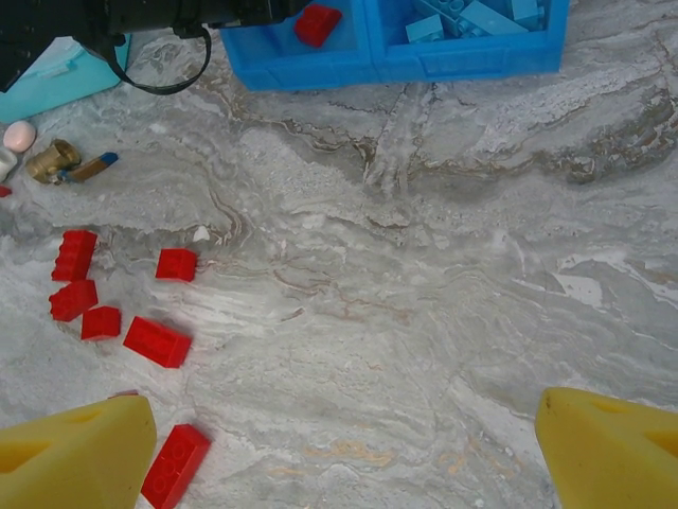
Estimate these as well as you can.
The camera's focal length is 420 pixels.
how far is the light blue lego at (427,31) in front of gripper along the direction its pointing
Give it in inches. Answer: 14.3 in
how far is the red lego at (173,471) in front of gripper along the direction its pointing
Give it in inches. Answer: 6.7 in
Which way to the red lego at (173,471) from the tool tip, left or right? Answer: left
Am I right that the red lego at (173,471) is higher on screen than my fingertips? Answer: no
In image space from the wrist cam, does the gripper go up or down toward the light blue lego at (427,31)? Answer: up
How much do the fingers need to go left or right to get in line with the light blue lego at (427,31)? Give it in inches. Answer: 3.2 in right
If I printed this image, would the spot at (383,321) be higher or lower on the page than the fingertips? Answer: higher
